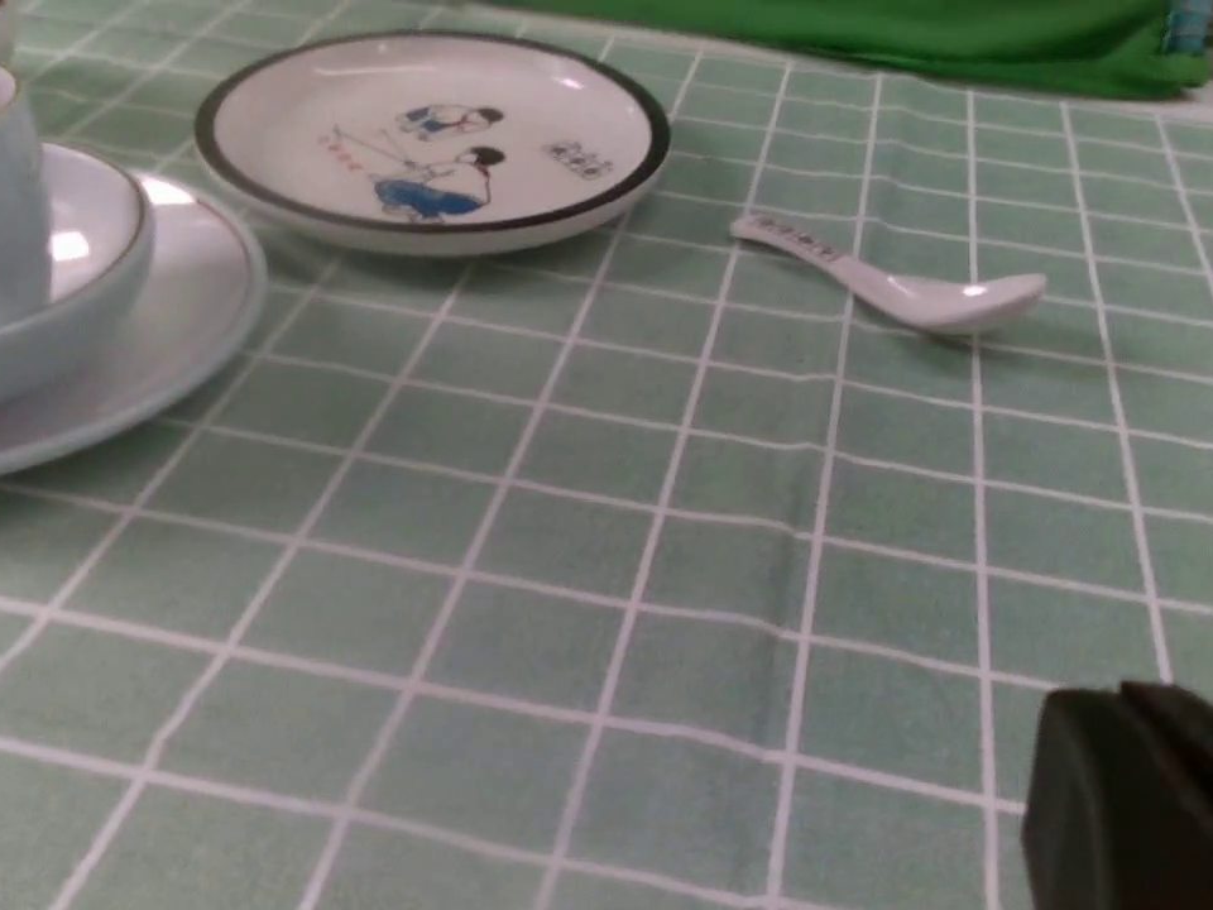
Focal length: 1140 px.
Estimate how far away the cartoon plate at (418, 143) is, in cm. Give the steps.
True span: about 18.5 cm
Opposite edges: (194, 132), (666, 154)
Span in pixels = sqrt((666 - 194)^2 + (154 - 132)^2) = 473 px
Distance = focal length * true span / span in pixels = 1140 * 18.5 / 473 = 44.6 cm
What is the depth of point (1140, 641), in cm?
32.1
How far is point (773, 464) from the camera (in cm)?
36.5
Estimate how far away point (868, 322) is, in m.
0.431
